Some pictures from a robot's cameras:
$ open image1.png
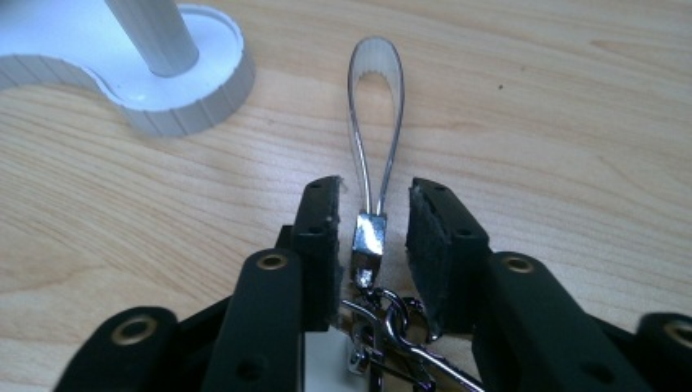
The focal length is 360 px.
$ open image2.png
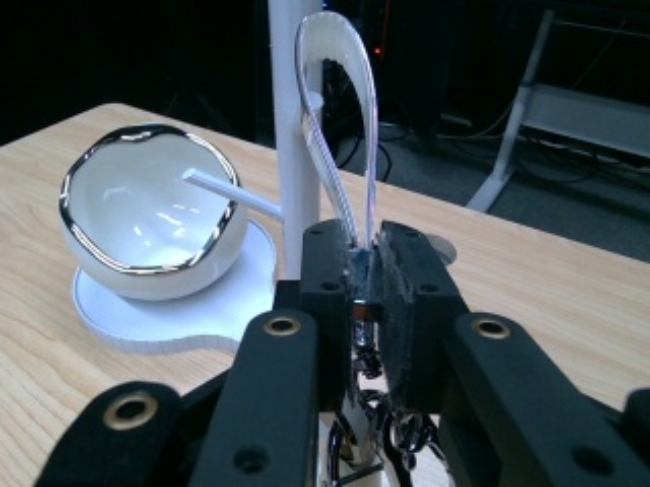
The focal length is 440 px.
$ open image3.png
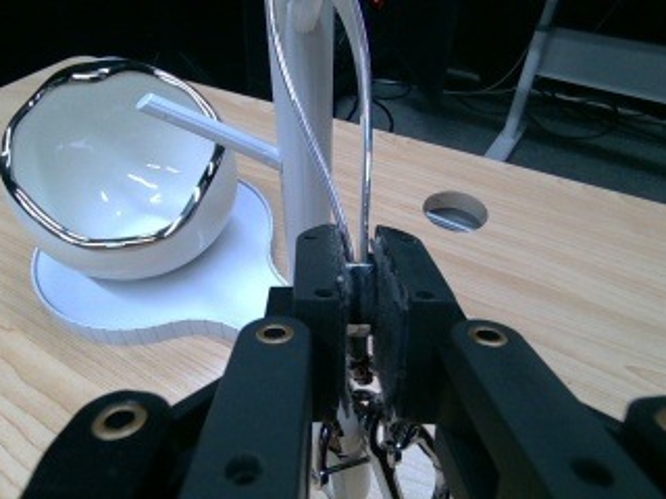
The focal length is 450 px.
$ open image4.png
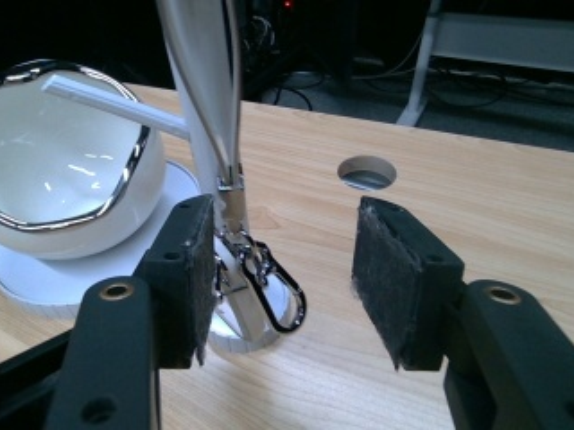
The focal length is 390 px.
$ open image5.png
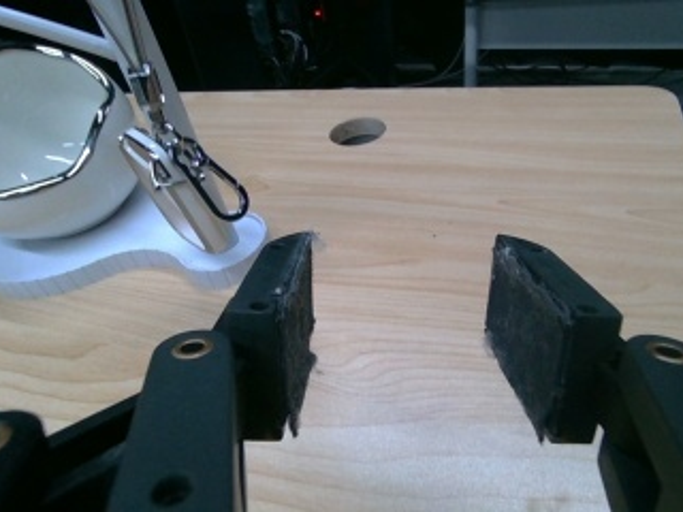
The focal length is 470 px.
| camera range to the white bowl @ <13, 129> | 345mm. |
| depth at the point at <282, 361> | 78mm. |
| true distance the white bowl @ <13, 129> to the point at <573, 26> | 1520mm. |
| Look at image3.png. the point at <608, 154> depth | 1583mm. |
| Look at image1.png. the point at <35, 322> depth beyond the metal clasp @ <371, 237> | 24mm. |
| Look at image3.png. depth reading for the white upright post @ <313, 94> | 125mm. |
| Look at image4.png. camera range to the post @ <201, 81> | 123mm. |
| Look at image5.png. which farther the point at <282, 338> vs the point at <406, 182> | The point at <406, 182>. |
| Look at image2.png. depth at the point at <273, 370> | 63mm. |
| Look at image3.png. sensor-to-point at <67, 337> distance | 274mm. |
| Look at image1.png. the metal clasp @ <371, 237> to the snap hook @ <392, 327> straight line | 22mm. |
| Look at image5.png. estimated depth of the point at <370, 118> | 421mm. |
